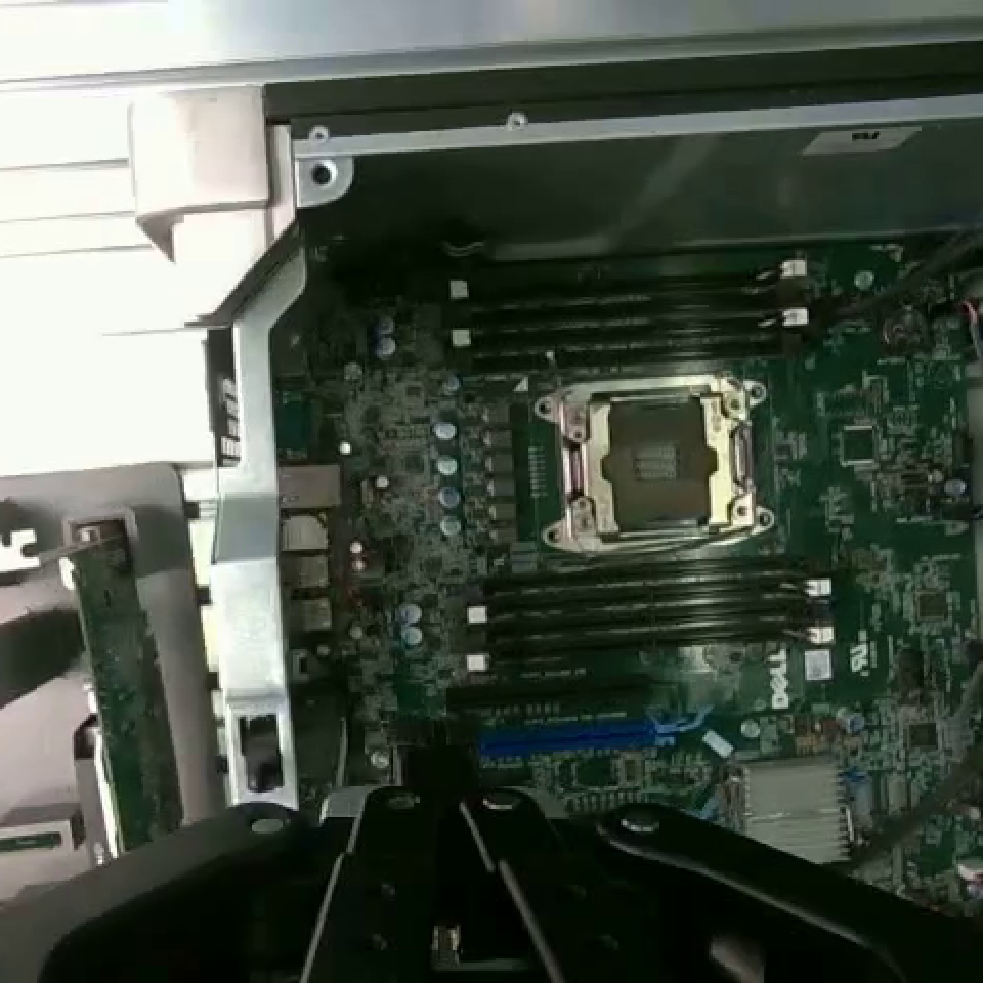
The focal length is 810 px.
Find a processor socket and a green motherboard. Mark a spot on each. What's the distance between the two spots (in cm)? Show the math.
Processor socket: pixel (654, 449), depth ≈ 35.4 cm
Green motherboard: pixel (713, 623), depth ≈ 35.7 cm
Offset in the image plane ≈ 8.2 cm
Depth offset = 35.7 - 35.4 = 0.3 cm
Total distance = √(offset in the image plane² + depth offset²) = √(8.2² + 0.3²) = 8.2 cm
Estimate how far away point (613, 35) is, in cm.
35.4
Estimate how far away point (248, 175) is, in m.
0.202
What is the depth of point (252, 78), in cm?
35.8
